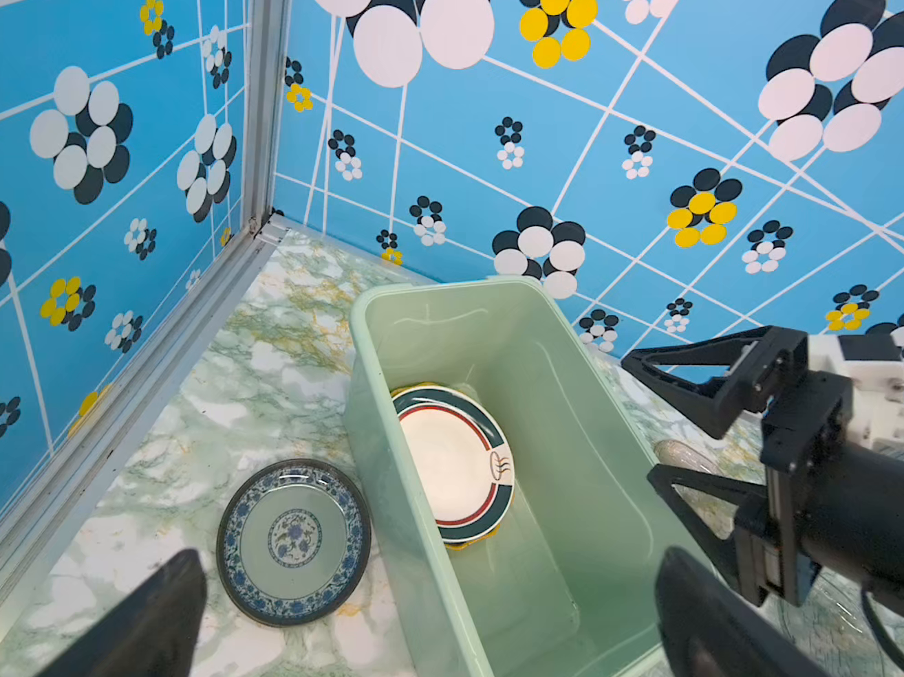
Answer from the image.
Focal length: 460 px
Compared to 20 cm, is the blue patterned plate at 296,533 wider? (yes/no)

no

